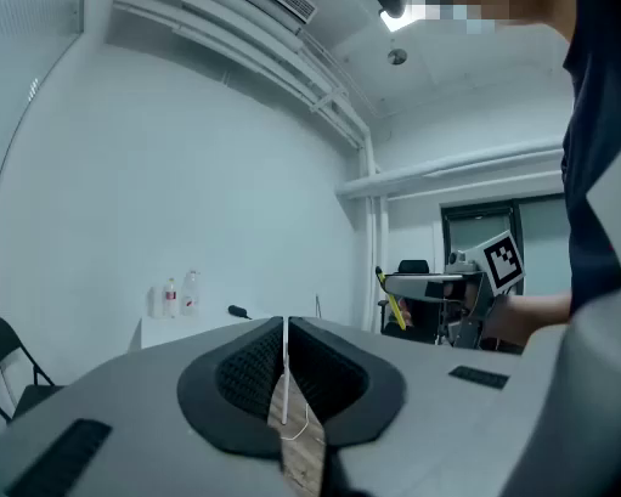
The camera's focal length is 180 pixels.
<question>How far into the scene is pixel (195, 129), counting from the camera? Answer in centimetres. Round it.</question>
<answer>Relative to the camera, pixel (195, 129) sits at a depth of 103 cm.</answer>
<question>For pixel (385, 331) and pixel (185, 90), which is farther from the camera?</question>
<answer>Between pixel (385, 331) and pixel (185, 90), the greater distance from the camera belongs to pixel (385, 331).</answer>
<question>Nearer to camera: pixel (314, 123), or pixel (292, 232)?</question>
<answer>Comparing how far pixel (314, 123) and pixel (292, 232) are from the camera, the nearer is pixel (292, 232).</answer>
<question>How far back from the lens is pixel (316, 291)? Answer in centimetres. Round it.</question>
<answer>The z-distance from the camera to pixel (316, 291) is 208 cm.</answer>
